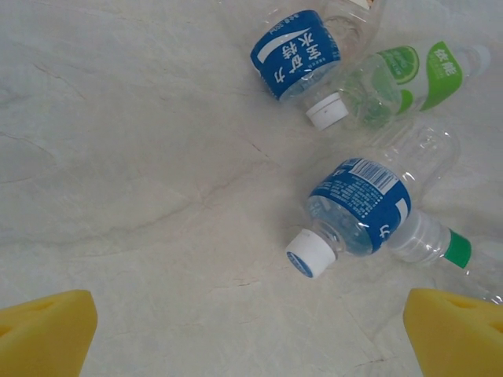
Determine the physical width of the blue-labelled bottle at pixel x=365, y=199. (Unit: inches) Answer in a sentence. The physical width of the blue-labelled bottle at pixel x=365, y=199 comes out to 2.4 inches.
